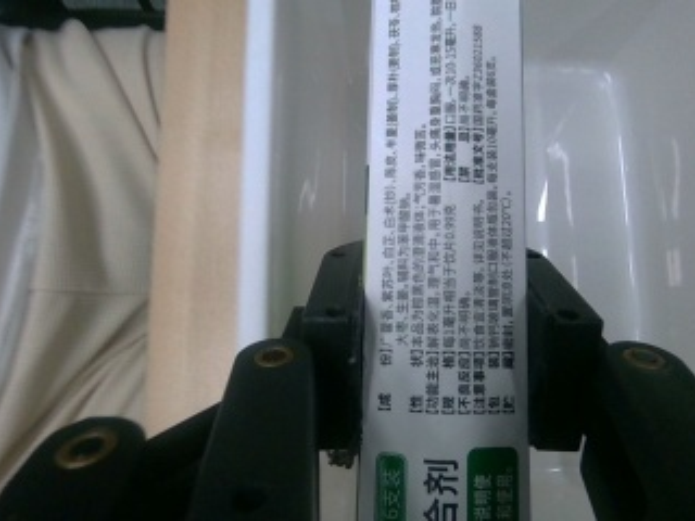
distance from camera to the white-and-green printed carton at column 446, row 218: 8.6cm
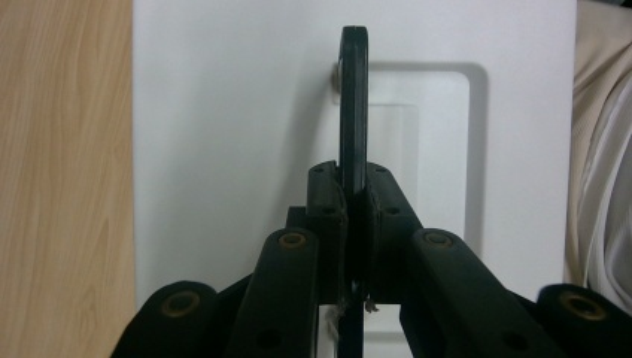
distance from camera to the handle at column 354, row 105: 9.1cm
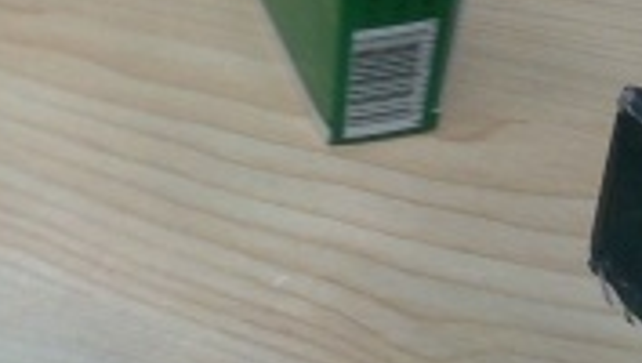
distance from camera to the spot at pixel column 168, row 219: 17.2cm
